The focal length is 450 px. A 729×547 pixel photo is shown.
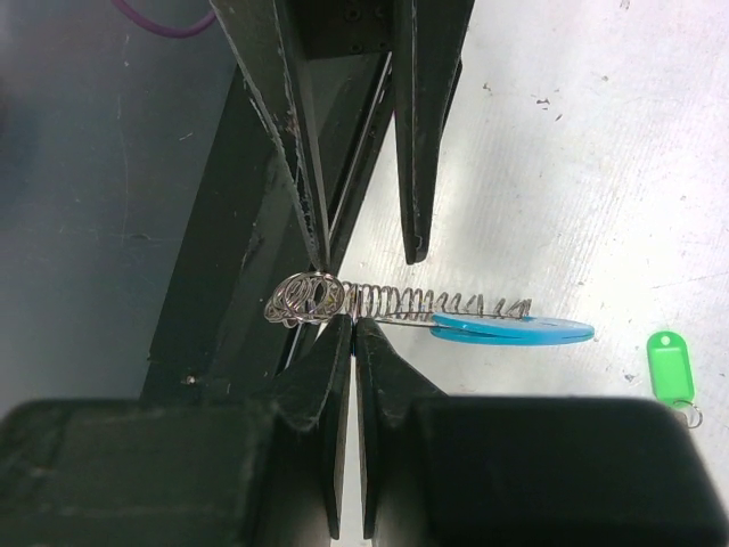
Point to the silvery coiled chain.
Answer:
(387, 302)

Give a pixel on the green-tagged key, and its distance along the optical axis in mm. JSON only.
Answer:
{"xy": [670, 362], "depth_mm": 287}

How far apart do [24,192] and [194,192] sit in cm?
23.3

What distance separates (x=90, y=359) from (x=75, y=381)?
0.101 ft

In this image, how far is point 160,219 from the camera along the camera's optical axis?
1.415 feet

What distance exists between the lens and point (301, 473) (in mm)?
50

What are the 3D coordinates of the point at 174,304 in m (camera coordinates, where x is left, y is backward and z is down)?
(0.176, -0.420, 0.031)

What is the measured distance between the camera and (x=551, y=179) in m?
0.319

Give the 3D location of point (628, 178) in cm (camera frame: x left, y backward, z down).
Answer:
(-18.2, -30.3, -6.4)

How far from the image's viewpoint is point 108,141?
45.9cm

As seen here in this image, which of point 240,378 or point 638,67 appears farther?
point 240,378

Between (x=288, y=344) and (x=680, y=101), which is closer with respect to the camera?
(x=680, y=101)

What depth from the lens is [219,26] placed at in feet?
1.382

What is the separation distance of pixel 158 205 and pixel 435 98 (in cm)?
38.7

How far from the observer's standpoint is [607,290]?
0.304 metres

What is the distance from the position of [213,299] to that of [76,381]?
189 millimetres

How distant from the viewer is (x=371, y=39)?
152 millimetres

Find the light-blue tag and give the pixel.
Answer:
[513,329]

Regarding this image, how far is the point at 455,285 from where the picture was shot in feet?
1.108

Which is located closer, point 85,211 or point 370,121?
point 370,121
